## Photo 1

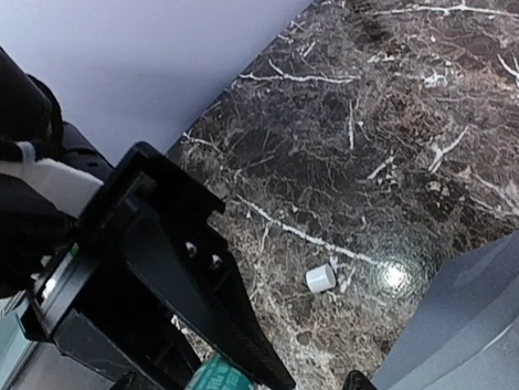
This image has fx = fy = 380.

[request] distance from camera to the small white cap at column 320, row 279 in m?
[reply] The camera is 0.358 m from the small white cap at column 320, row 279.
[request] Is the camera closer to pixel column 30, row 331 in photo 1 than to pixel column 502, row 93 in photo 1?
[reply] yes
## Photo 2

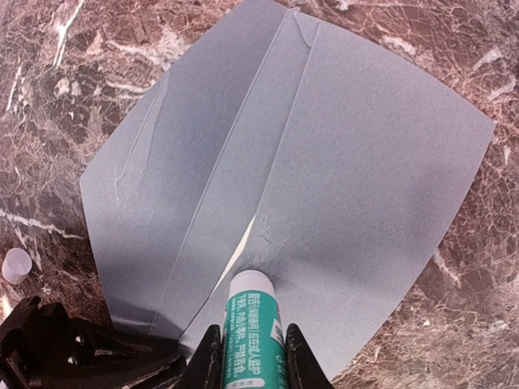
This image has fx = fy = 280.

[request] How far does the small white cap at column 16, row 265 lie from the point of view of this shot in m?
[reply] Roughly 0.161 m from the viewpoint.
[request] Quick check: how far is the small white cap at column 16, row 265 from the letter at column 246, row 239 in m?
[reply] 0.190 m or so.
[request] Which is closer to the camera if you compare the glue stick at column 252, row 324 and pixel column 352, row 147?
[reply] the glue stick at column 252, row 324
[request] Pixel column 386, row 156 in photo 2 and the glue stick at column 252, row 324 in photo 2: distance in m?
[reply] I'd say 0.086 m.
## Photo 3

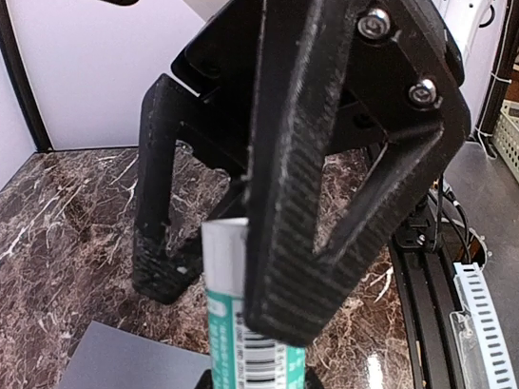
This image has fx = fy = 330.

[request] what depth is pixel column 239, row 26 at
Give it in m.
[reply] About 0.091 m from the camera.
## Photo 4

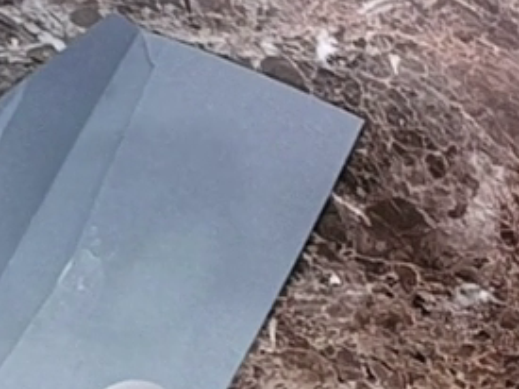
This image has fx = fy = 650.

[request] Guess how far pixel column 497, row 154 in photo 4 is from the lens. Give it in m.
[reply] Somewhere near 0.259 m.
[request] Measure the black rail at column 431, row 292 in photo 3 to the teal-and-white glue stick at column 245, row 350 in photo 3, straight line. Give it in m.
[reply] It's about 0.359 m.
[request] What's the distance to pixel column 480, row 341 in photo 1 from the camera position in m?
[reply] It's about 0.256 m away.
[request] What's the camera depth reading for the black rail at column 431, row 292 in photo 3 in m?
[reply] Around 0.341 m.
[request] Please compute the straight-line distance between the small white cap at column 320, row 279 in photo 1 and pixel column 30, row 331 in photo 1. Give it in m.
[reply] Estimated: 0.273 m.
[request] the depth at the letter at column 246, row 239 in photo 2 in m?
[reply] About 0.129 m.
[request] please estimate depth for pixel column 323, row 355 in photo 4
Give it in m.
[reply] The camera is 0.247 m from pixel column 323, row 355 in photo 4.
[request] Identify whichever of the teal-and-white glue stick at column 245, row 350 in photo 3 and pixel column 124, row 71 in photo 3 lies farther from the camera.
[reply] Pixel column 124, row 71 in photo 3 is further.
